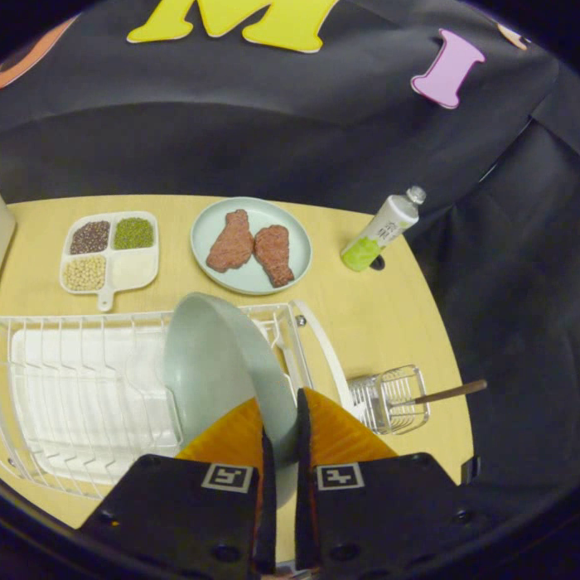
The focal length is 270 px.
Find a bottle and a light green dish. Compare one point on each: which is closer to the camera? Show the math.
Bottle: pixel (396, 216), depth ≈ 37.3 cm
Light green dish: pixel (244, 280), depth ≈ 41.7 cm
Compare the depths: 37.3 < 41.7
Closer: bottle
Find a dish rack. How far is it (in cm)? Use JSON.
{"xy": [83, 404], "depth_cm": 22.6}
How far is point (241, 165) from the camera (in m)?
0.522
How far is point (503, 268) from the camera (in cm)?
68.0
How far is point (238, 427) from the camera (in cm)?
9.9
